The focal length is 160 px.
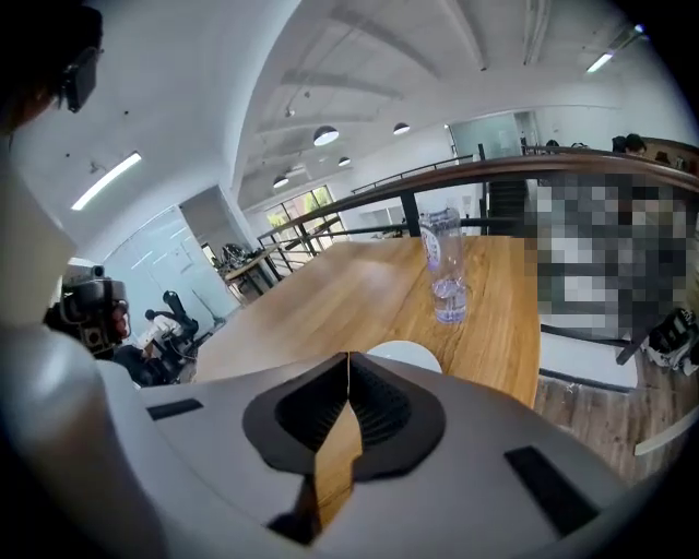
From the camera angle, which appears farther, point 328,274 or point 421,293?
point 328,274

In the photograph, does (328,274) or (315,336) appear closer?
(315,336)

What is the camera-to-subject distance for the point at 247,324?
0.585 m

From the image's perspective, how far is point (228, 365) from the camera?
414mm

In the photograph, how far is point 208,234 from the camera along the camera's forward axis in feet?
12.995

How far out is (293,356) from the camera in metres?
0.367

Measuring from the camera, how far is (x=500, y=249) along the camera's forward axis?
35.5 cm

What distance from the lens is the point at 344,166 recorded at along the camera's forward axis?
19.605ft

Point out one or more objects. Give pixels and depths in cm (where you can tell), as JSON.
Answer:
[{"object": "clear plastic bottle", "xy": [443, 273]}, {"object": "plate", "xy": [413, 353], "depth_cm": 24.5}]

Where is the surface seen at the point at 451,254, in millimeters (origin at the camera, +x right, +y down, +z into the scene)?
(145, -28, 218)

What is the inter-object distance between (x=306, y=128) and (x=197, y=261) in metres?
4.092

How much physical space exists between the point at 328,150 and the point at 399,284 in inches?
251.16

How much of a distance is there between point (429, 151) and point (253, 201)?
19.157 feet

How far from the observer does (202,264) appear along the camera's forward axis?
7.485 ft

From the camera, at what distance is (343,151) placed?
17.382ft

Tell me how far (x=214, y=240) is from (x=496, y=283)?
235.44 inches

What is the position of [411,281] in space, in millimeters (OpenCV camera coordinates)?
(162, 19, 434)

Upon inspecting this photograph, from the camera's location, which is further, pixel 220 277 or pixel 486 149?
pixel 486 149
